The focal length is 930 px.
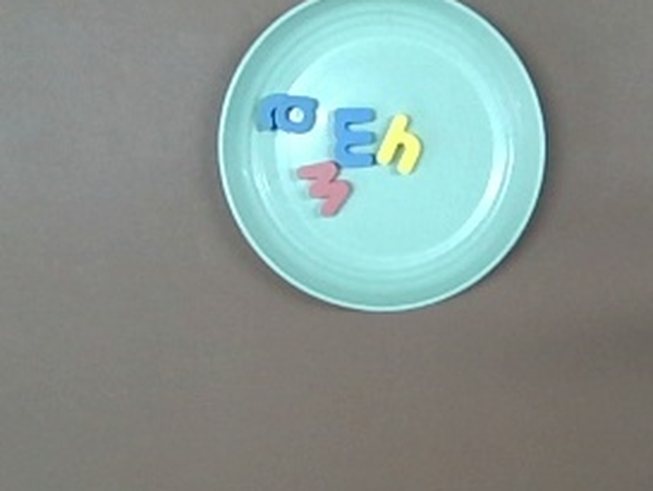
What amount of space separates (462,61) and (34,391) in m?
0.35

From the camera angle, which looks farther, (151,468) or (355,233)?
(151,468)

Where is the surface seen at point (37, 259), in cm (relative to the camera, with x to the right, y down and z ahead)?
(-18.5, 0.9, 62.1)

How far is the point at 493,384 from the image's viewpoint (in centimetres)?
60.6

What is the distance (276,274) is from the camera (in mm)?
609

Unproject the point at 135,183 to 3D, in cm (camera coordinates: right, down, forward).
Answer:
(-12.0, -4.0, 61.0)

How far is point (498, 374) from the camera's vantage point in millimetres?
604

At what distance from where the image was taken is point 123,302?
620 millimetres

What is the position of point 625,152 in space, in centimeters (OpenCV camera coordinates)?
(19.3, -6.0, 58.1)

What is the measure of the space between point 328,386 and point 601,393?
18.1cm

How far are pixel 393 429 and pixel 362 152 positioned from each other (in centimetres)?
18.5

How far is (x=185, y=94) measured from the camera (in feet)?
1.97

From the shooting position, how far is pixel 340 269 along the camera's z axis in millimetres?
592

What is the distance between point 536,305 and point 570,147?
10.5 cm

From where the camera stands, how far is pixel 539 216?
590 mm

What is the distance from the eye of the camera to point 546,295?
1.954 ft

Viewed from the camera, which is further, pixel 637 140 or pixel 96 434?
pixel 96 434

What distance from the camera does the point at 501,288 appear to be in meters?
0.60

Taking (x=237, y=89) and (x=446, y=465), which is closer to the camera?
(x=237, y=89)

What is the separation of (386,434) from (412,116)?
0.689 ft

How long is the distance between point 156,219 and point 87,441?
0.16m
